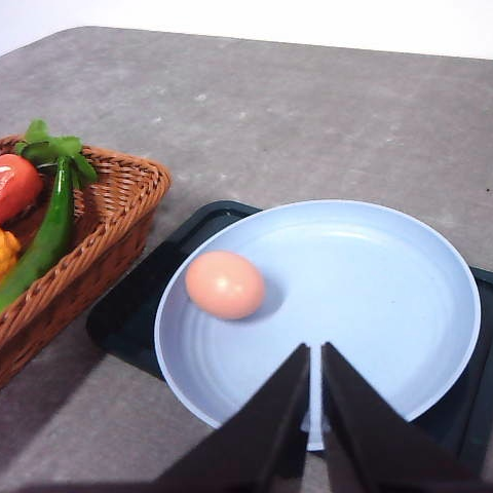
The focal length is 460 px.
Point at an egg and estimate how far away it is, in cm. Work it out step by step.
Position in the image: (224, 282)
Edges: (186, 285), (264, 285)
Size in pixels = 264 - 186 = 78 px
Physical size ≈ 5.0 cm
Depth = focal length · physical size / size in pixels = 460 · 5.0 / 78 = 29.5 cm
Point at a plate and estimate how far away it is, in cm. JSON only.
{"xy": [363, 277], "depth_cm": 32.9}
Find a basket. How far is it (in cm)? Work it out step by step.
Position in the image: (96, 233)
Edges: (13, 375), (135, 158)
Size in pixels = √((135 - 13)² + (375 - 158)²) = 249 px
Physical size ≈ 17.9 cm
Depth = focal length · physical size / size in pixels = 460 · 17.9 / 249 = 33.1 cm
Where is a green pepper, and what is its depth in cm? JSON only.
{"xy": [48, 247], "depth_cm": 35.0}
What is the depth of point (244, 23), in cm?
71.2
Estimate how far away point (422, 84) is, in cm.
56.7
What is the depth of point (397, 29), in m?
0.622
